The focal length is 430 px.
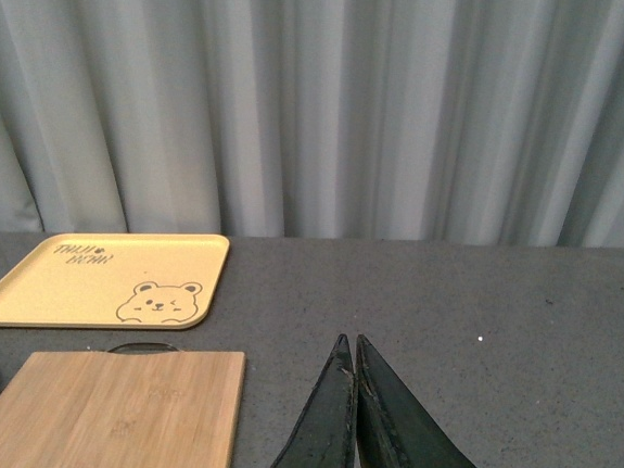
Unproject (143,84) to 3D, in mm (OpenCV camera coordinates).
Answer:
(-240, -213, 615)

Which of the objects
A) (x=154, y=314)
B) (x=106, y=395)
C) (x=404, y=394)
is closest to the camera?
(x=404, y=394)

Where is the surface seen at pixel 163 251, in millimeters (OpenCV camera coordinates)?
(-241, 29, 694)

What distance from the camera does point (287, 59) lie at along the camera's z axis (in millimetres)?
644

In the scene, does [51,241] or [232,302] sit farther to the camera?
[51,241]

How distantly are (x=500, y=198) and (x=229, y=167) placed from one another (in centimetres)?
44.4

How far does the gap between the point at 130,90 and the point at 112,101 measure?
0.147ft

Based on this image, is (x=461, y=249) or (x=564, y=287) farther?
(x=461, y=249)

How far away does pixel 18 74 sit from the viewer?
0.61 metres

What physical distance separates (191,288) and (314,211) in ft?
0.84

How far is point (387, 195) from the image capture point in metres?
0.73

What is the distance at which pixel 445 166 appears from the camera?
70.5 centimetres

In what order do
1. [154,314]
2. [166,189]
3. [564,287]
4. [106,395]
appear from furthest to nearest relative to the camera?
[166,189]
[564,287]
[154,314]
[106,395]

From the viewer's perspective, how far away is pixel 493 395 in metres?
0.44

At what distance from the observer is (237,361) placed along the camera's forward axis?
0.47 meters

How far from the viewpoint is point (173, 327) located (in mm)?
526

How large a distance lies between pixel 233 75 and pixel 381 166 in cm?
27.1

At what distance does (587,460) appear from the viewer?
1.235 ft

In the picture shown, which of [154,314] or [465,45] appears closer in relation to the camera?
[154,314]

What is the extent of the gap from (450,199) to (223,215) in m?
0.40

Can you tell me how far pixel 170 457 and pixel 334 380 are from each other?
0.35 meters

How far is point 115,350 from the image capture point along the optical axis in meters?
0.50

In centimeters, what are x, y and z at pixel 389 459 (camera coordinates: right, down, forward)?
(1.2, 3.5, 6.6)
